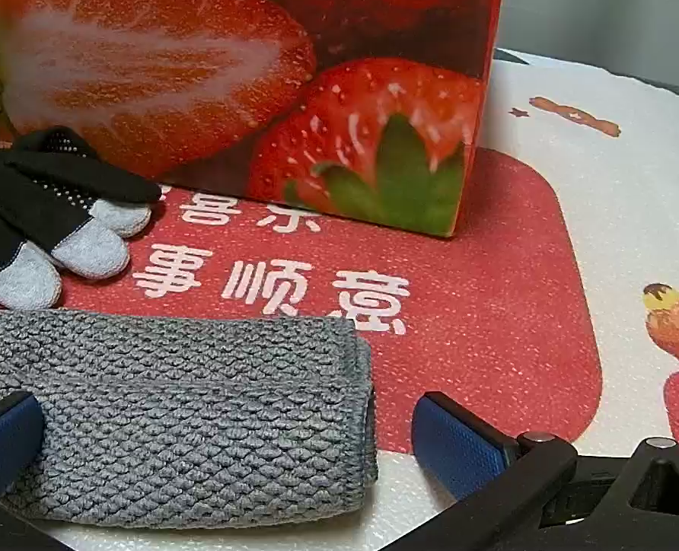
**Depth of the point at x=381, y=472 from the viewer? Reply in plain English.**
The camera sees the point at x=381, y=472 at a depth of 149mm.

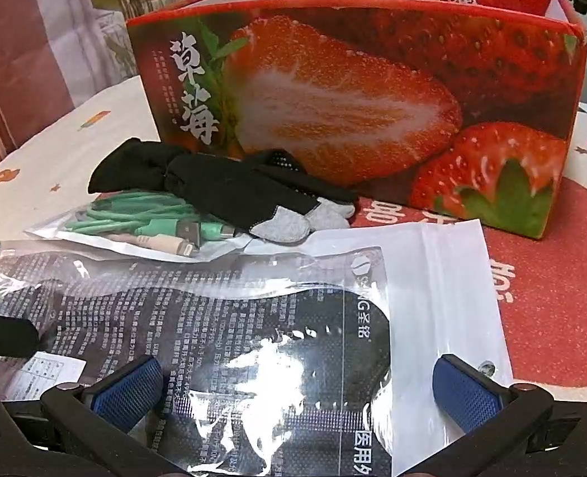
**Depth of the point at x=34, y=175 from the viewer? Reply in plain English.**
The camera sees the point at x=34, y=175 at a depth of 390mm.

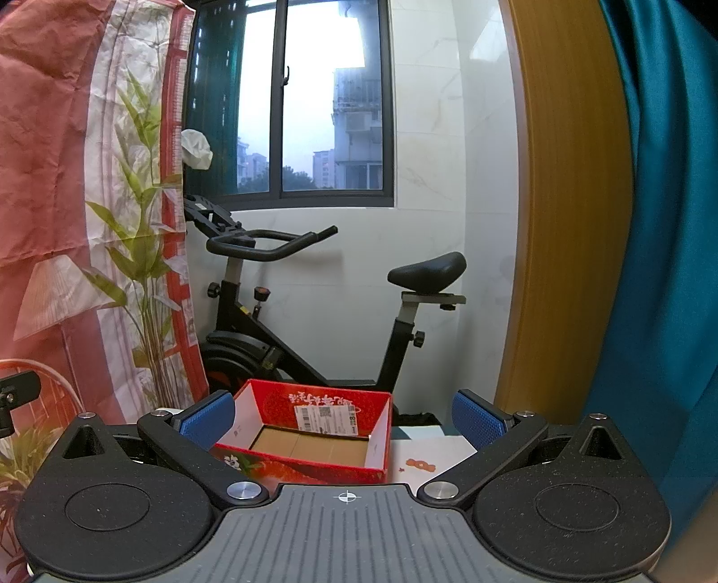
**Depth of the point at x=162, y=231 from the viewer? Reply in plain English.**
The camera sees the point at x=162, y=231 at a depth of 789mm.

